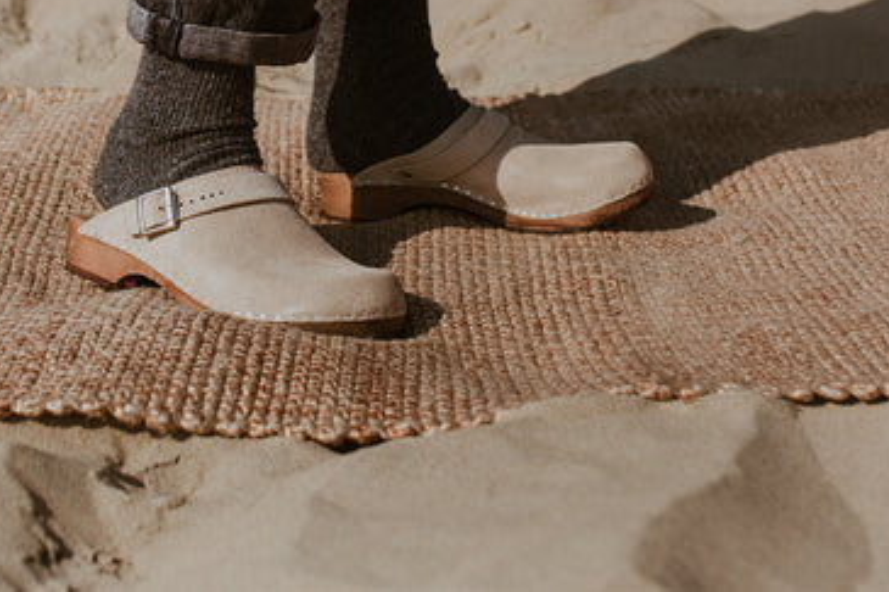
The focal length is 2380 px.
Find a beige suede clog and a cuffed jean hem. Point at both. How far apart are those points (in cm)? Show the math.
Beige suede clog: at (237, 257), depth: about 181.9 cm
Cuffed jean hem: at (217, 40), depth: about 176.4 cm
Offset in the image plane: about 16.5 cm
Depth offset = 181.9 - 176.4 = 5.5 cm
Straight-line distance = sqrt(offset in the image plane^2 + depth offset^2) = sqrt(16.5^2 + 5.5^2) = 17.4 cm
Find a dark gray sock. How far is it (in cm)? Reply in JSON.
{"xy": [376, 79], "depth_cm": 200.5}
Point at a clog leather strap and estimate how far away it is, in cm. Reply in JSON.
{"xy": [203, 198], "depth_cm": 183.6}
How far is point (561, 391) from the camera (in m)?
1.728
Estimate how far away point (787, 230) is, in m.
2.012
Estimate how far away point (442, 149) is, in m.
2.025
